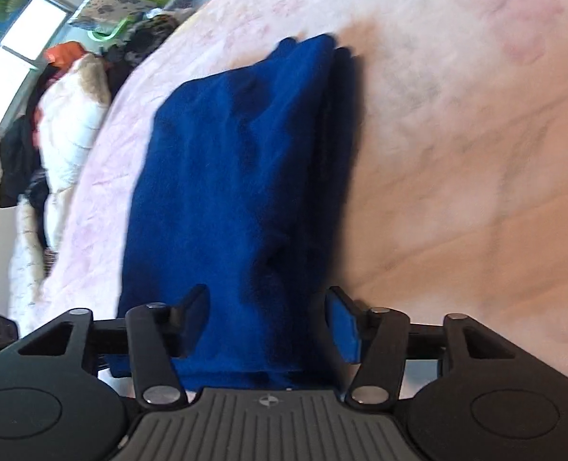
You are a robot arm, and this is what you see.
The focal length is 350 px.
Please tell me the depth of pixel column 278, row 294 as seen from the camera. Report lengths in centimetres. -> 16.3 cm.
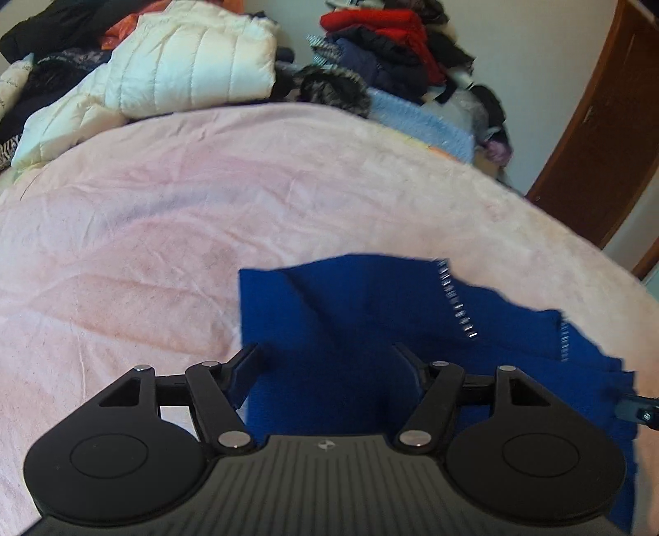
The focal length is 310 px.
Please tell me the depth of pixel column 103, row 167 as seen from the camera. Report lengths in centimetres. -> 24.0 cm.
